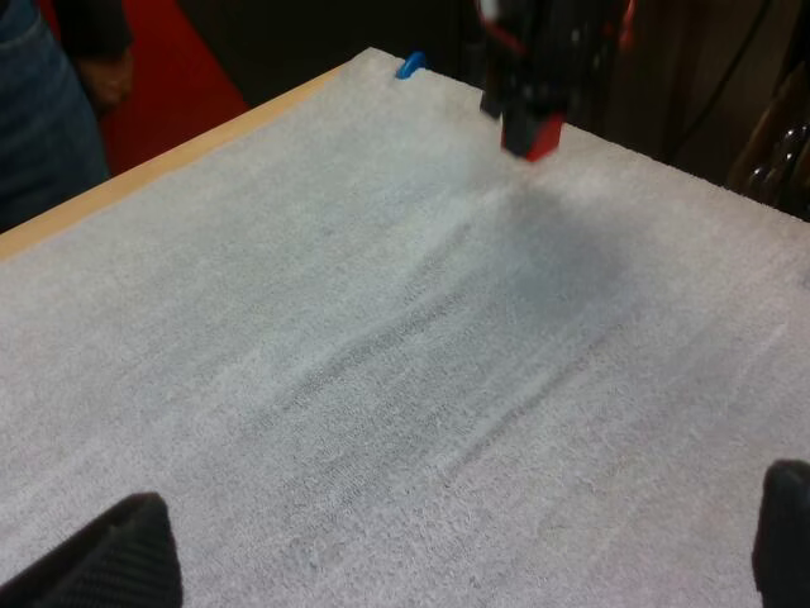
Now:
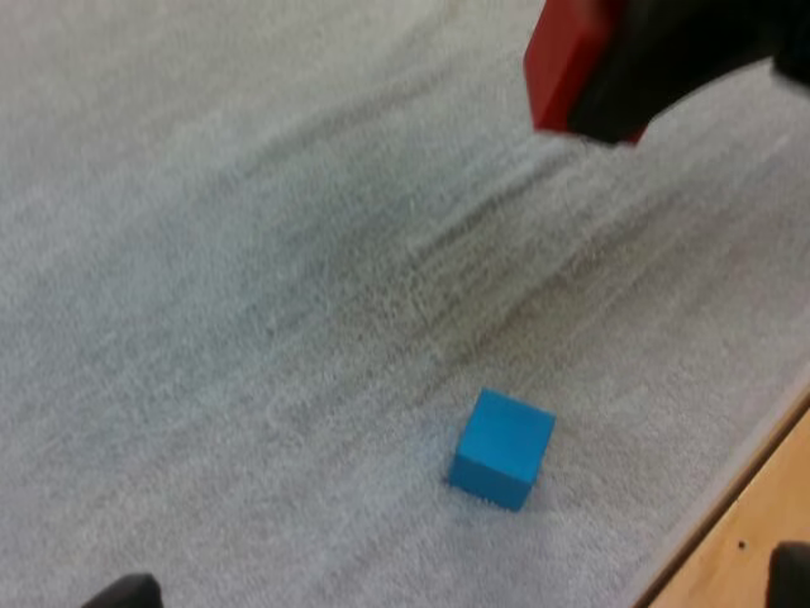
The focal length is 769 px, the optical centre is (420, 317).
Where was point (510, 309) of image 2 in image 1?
[537, 521]
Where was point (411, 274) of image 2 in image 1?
[444, 493]
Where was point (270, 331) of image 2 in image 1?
[313, 565]
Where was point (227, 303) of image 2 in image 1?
[271, 543]
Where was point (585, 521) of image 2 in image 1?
out of view
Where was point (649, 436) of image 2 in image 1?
out of view
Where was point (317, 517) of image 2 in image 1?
out of view
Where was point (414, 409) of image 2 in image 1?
out of view
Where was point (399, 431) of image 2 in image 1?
out of view
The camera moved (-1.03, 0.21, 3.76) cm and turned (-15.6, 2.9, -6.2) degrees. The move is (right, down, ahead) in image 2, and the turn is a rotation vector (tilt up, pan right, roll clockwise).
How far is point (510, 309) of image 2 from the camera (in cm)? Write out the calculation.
Match in image 1: (537, 521)
Lens distortion: small
Without the rotation = (537, 521) rotated by (15.6, -2.9, 6.2) degrees = (483, 316)
Parallax in x = 483 - 510 = -27 px
Pixels from centre = 483 - 420 = 63 px
Depth = (focal length · move right - pixels from centre · move ahead) / parallax = (769 · (-1.03) - 63 · 3.76) / (-27) = (-792.07 - 236.88) / (-27) = -1028.95 / (-27) = 38.1 cm
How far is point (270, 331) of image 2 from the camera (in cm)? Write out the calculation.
Match in image 1: (313, 565)
Lens distortion: small
Without the rotation = (313, 565) rotated by (15.6, -2.9, 6.2) degrees = (265, 335)
Parallax in x = 265 - 270 = -5 px, too small to triangulate
Depth by eye ≈ 36.3 cm
